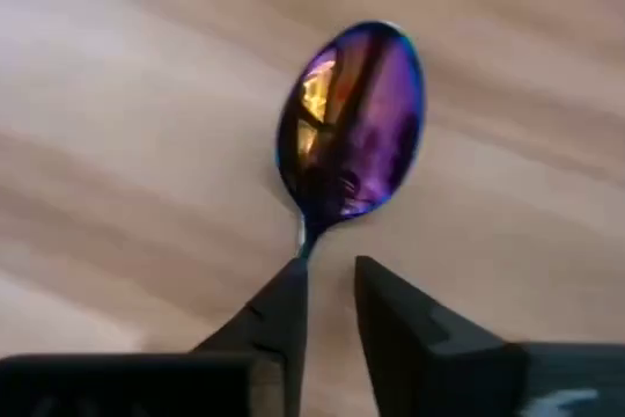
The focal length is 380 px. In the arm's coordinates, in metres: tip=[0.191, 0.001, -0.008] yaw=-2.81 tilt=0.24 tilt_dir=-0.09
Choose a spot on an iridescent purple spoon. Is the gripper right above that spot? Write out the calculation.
Iridescent purple spoon: pixel (353, 121)
Going straight down, the gripper lands at: (335, 263)
Gap right in the image ≈ 0.004 m
Gap up in the image ≈ 0.043 m
Image right, in the arm's axes = (cos(yaw), sin(yaw)) = (cos(-2.81), sin(-2.81)) = (-0.946, -0.326)
Image up, in the arm's axes = (-sin(yaw), cos(yaw)) = (0.326, -0.946)
Move = gap right × image right + gap up × image up = 0.004 × (-0.946, -0.326) + 0.043 × (0.326, -0.946) = (0.010, -0.042) m
New position = tip + move = (0.191, 0.001) + (0.010, -0.042) = (0.201, -0.041) m
Distance to move = √(0.010² + (-0.042)²) = 0.043 m
Lined up (within 0.02 m)? 0.043 ≥ 0.02, so no
